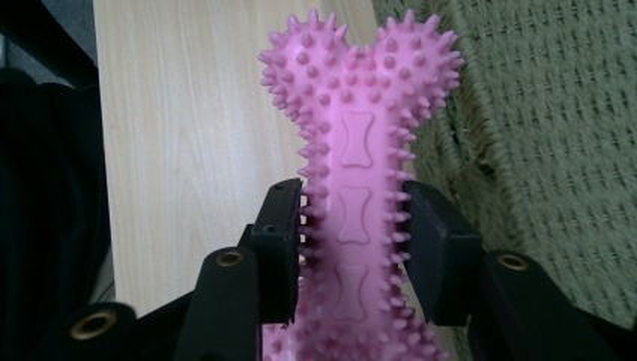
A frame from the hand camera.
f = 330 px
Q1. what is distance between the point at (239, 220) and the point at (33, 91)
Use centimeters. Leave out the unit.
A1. 32.9

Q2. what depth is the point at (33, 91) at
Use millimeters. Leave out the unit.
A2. 378

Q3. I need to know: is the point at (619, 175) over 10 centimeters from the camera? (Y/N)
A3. Y

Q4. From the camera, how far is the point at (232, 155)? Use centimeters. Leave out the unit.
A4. 25.9

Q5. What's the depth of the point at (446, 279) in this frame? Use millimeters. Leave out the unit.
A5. 68

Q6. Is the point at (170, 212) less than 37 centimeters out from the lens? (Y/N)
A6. Y

